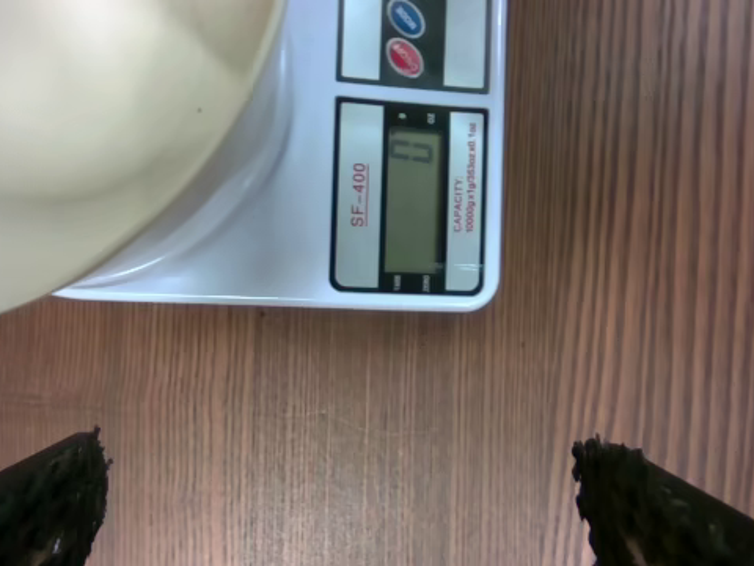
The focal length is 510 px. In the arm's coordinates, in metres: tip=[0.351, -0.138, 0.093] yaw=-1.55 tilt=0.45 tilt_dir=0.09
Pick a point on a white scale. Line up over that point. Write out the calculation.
White scale: at (341, 211)
Spot straight below the gripper: (361, 369)
Error right in the picture ≈ -0.007 m
Error up in the picture ≈ 0.059 m
Picture right, in the arm's axes = (cos(yaw), sin(yaw)) = (cos(-1.55), sin(-1.55)) = (0.021, -1.000)
Picture up, in the arm's axes = (-sin(yaw), cos(yaw)) = (1.000, 0.021)
Move = error right × picture right + error up × picture up = -0.007 × (0.021, -1.000) + 0.059 × (1.000, 0.021) = (0.059, 0.008) m
Goal = tip + move = (0.351, -0.138) + (0.059, 0.008) = (0.410, -0.130) m
Length of the move = √(0.059² + 0.008²) = 0.060 m
Lined up before moving (within 0.02 m)? 0.060 ≥ 0.02, so no
